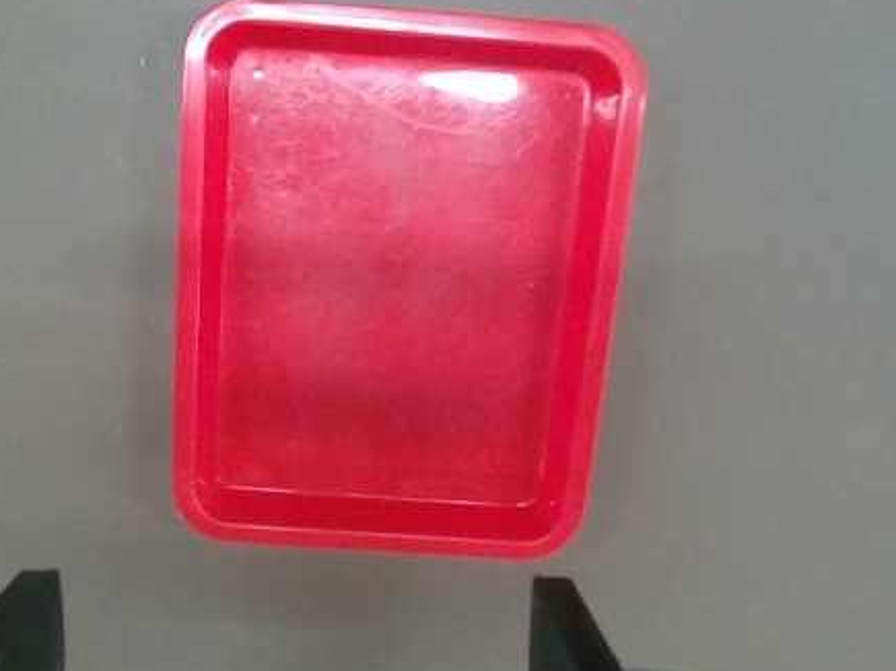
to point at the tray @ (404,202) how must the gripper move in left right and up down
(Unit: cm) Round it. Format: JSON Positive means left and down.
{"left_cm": -4, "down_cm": -8}

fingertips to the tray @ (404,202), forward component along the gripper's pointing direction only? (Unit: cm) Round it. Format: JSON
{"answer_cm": 34}

